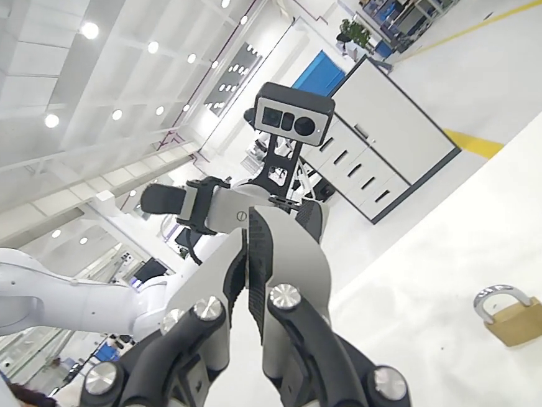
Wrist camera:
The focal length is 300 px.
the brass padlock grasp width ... 1.6 inches
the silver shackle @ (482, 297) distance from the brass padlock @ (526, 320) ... 1.5 inches
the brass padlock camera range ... 8.7 inches
